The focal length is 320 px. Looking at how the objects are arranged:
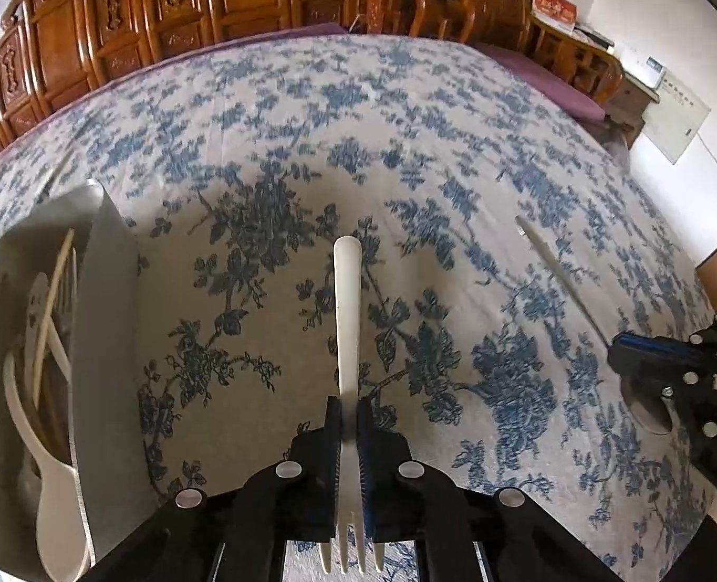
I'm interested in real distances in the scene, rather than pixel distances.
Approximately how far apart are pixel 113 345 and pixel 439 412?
156 millimetres

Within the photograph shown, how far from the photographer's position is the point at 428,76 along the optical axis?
349 mm

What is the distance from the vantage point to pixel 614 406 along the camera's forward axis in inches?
5.66

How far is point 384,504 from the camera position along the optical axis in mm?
65

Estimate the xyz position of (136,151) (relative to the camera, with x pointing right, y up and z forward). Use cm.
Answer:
(-20.7, 14.0, 23.4)

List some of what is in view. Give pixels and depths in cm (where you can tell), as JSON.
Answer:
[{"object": "bed", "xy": [297, 143], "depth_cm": 23.7}, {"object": "fork", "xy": [348, 389]}, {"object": "white organizer box", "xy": [107, 295], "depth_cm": 12.0}, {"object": "pale spoon-shaped utensil", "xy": [52, 516]}]

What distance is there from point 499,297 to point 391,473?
13.2 cm

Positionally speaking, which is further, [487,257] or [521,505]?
[487,257]

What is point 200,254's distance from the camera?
0.17 meters

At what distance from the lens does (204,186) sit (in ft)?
0.68

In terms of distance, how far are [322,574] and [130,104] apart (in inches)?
20.48

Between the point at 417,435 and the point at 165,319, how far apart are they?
14.1cm

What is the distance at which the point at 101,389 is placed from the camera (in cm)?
9.5

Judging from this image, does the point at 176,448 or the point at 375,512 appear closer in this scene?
the point at 375,512

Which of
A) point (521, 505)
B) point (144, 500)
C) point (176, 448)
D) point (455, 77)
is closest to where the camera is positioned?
point (521, 505)

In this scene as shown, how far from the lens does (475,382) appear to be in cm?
14.7

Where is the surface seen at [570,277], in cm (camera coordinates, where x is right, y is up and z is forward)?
(14.8, 1.3, 19.0)

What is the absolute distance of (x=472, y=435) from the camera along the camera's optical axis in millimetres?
133
